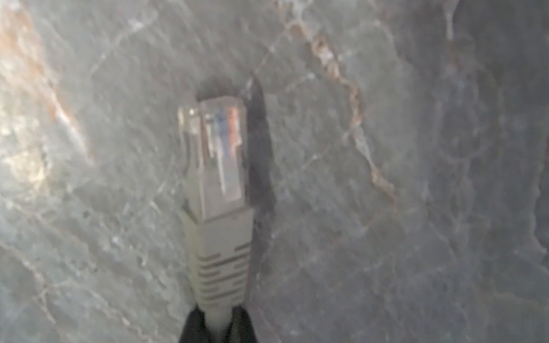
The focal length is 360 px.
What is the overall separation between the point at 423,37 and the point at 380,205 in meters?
0.037

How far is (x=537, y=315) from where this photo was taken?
120 mm

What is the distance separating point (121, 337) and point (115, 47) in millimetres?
73

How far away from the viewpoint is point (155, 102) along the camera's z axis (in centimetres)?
7.1

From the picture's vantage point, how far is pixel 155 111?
0.235 feet

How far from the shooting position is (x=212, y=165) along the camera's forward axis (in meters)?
0.071

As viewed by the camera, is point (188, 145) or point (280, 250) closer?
point (188, 145)

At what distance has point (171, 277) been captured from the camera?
9.1cm

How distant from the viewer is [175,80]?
0.228 ft

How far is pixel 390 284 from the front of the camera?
0.105 meters

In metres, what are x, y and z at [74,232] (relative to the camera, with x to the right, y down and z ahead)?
(-0.047, 0.013, 0.080)

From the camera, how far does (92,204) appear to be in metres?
0.078

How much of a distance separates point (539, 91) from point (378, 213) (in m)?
0.041

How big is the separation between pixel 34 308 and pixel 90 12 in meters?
0.072

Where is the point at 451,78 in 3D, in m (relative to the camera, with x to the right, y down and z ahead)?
(0.036, -0.019, 0.082)

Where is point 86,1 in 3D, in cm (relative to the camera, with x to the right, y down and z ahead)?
(-3.5, -2.9, 5.9)

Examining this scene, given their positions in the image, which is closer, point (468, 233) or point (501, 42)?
point (501, 42)

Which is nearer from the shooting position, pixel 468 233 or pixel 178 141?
pixel 178 141

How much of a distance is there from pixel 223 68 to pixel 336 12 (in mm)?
24

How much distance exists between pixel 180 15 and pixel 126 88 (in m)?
0.017

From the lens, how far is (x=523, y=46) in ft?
0.267
